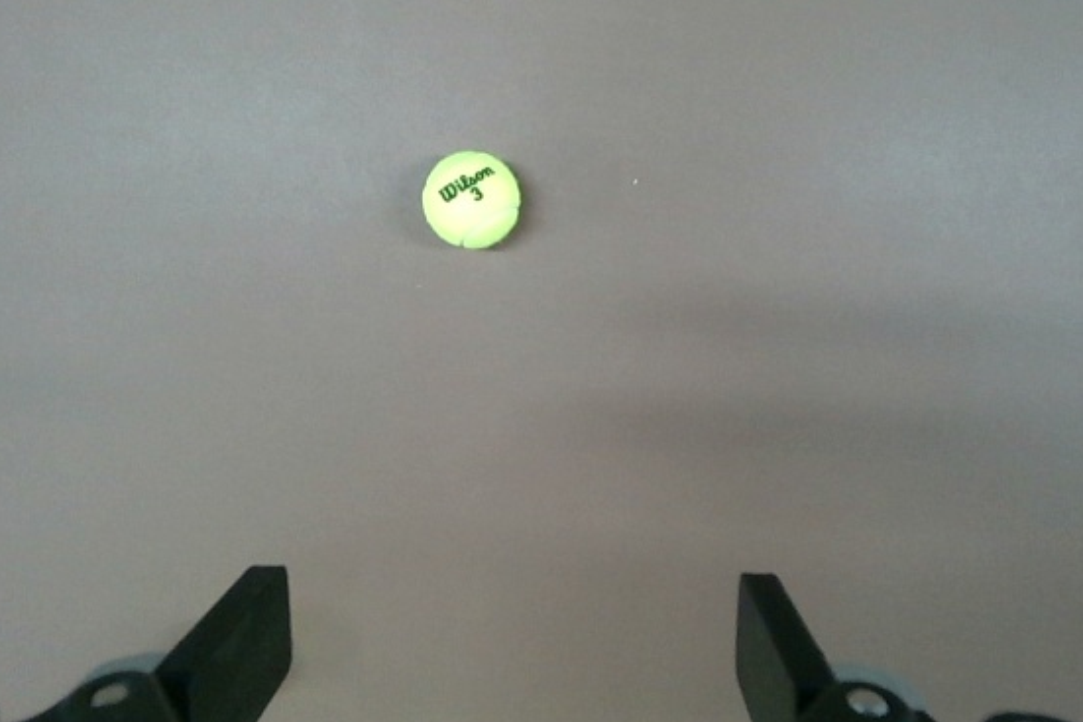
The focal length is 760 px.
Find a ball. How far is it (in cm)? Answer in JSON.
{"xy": [470, 199], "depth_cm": 52.4}
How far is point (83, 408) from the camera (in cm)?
59.8
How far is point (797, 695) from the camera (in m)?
0.114
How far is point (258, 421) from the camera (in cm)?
60.4
